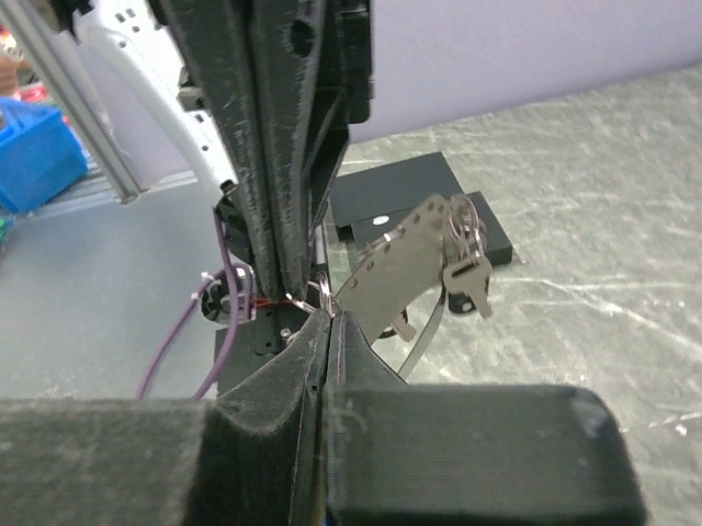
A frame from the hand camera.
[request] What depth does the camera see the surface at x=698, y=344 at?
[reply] 40.3 centimeters
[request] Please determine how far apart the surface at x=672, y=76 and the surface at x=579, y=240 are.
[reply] 39.6 centimeters
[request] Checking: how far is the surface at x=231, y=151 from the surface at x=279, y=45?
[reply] 3.3 centimeters
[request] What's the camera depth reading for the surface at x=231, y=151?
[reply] 14.3 centimeters
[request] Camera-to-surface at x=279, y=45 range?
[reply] 13.2 centimeters
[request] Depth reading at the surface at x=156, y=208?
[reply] 70.7 centimeters
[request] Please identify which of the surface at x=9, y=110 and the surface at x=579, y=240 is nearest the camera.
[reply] the surface at x=579, y=240
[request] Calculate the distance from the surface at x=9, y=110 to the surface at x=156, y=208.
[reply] 38.1 centimeters
